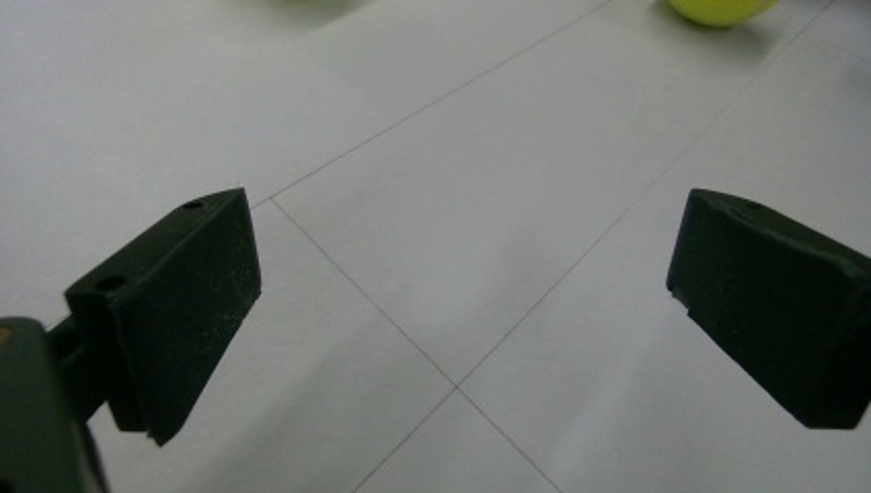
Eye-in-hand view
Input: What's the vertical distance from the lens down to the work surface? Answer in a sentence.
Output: The camera is 0.125m above the work surface.
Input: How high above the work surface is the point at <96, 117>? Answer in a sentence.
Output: Measured up from the work surface, the point at <96, 117> is at 0.000m.
